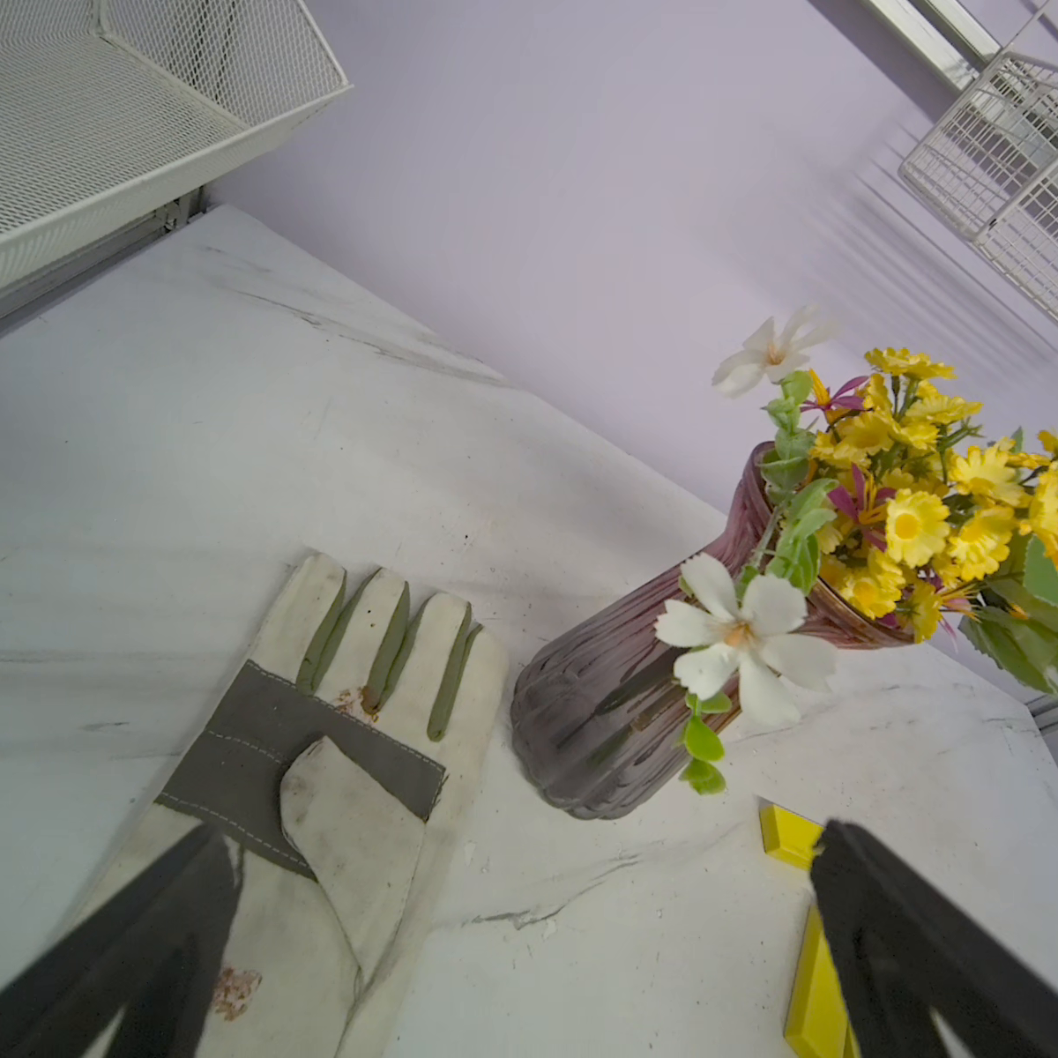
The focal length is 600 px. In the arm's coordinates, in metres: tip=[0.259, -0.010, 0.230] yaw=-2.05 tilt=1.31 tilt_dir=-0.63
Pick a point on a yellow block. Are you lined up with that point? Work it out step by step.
Yellow block: at (792, 831)
Spot straight below the gripper: (245, 1047)
Gap right in the picture ≈ 0.333 m
Gap up in the picture ≈ 0.129 m
Picture right, in the arm's axes = (cos(yaw), sin(yaw)) = (cos(-2.05), sin(-2.05)) = (-0.461, -0.887)
Picture up, in the arm's axes = (-sin(yaw), cos(yaw)) = (0.887, -0.461)
Move = gap right · picture right + gap up · picture up = 0.333 · (-0.461, -0.887) + 0.129 · (0.887, -0.461) = (-0.039, -0.355) m
Goal = tip + move = (0.259, -0.010) + (-0.039, -0.355) = (0.220, -0.365) m
Length of the move = √((-0.039)² + (-0.355)²) = 0.357 m
Lined up (within 0.02 m)? 0.357 ≥ 0.02, so no
